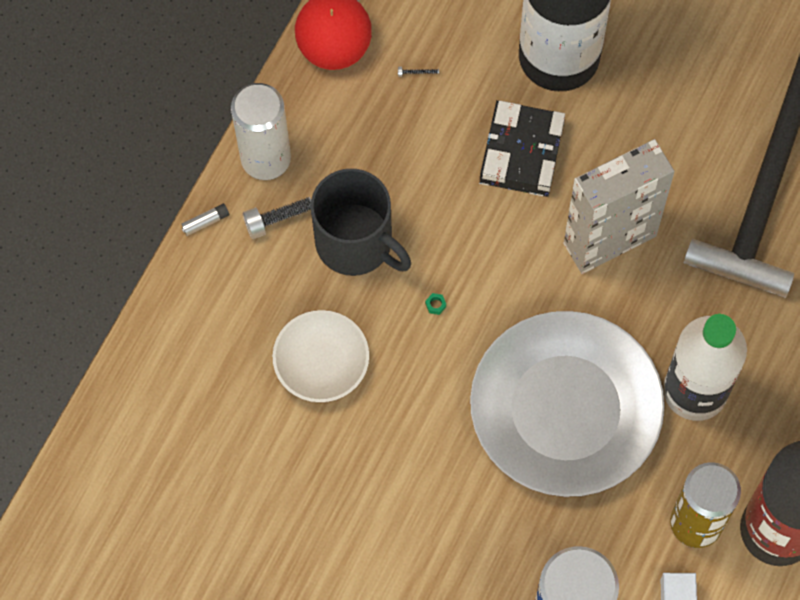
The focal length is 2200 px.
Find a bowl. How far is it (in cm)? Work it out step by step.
Position in the image: (320, 356)
Edges: (273, 356), (368, 356)
Size in the image = 368 - 273 = 95 px
Physical size ≈ 9.6 cm
Depth = focal length · physical size / size in the image = 2200 · 9.6 / 95 = 222.3 cm
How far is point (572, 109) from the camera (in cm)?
234.1
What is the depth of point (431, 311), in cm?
225.7
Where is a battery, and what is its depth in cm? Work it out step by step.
Position in the image: (205, 219)
Edges: (183, 230), (226, 208)
Size in the image = √((226 - 183)² + (230 - 208)²) = 48 px
Physical size ≈ 5.1 cm
Depth = focal length · physical size / size in the image = 2200 · 5.1 / 48 = 233.8 cm
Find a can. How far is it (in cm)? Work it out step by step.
Position in the image: (261, 131)
Edges: (236, 135), (286, 127)
Size in the image = √((286 - 236)² + (135 - 127)²) = 51 px
Physical size ≈ 5.1 cm
Depth = focal length · physical size / size in the image = 2200 · 5.1 / 51 = 220.0 cm
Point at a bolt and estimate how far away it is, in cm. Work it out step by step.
Position in the image: (272, 216)
Edges: (246, 225), (310, 204)
Size in the image = √((310 - 246)² + (225 - 204)²) = 67 px
Physical size ≈ 7.0 cm
Depth = focal length · physical size / size in the image = 2200 · 7.0 / 67 = 229.9 cm
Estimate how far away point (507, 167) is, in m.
2.289
